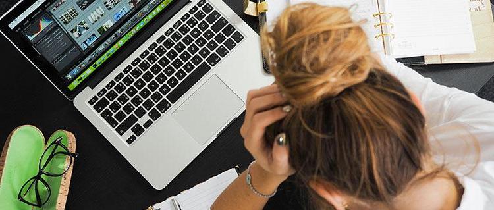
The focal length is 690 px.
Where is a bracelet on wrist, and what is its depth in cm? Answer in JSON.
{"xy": [251, 186], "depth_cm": 106.2}
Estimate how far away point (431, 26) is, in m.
1.18
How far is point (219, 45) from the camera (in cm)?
119.6
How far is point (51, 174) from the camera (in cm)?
113.2
